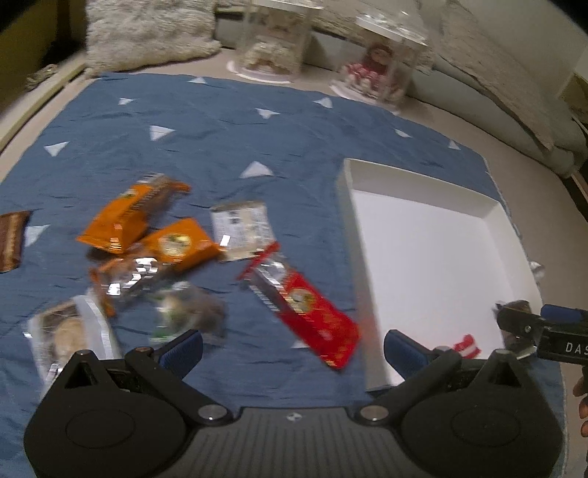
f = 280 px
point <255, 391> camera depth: 219 mm.
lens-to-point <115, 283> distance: 207 mm.
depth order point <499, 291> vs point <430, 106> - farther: Point <430, 106>.
